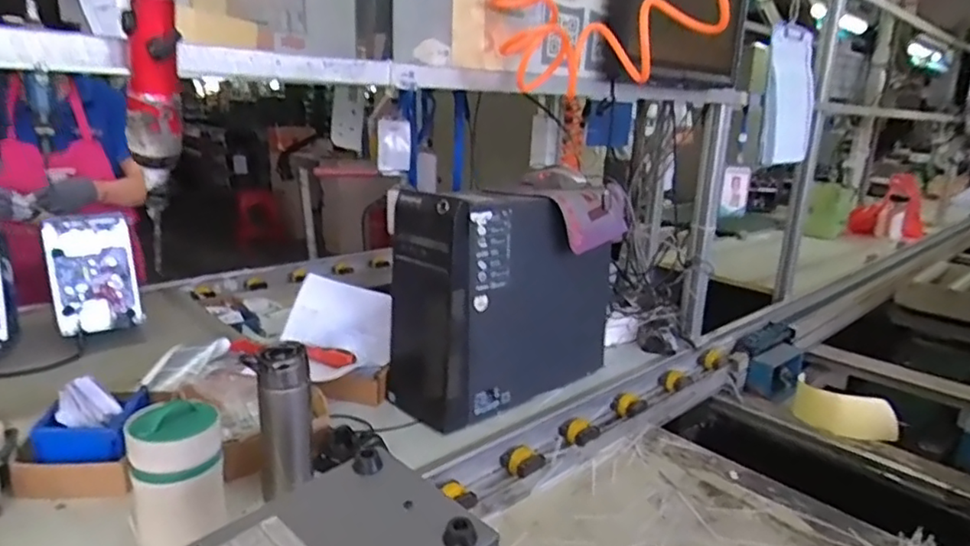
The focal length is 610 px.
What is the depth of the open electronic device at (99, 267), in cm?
130.8
